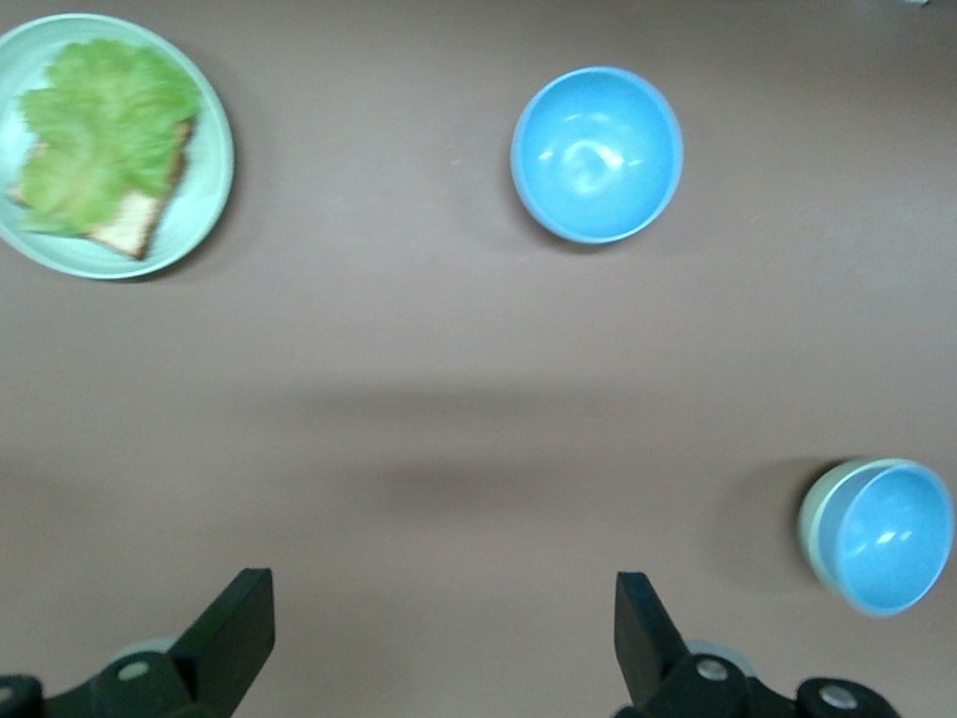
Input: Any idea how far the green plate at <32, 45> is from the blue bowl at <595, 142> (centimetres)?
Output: 45.1 cm
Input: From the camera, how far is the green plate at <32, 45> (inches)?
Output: 17.5 in
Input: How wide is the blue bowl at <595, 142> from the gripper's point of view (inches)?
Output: 5.5 in
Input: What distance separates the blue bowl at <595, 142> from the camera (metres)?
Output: 0.497 m
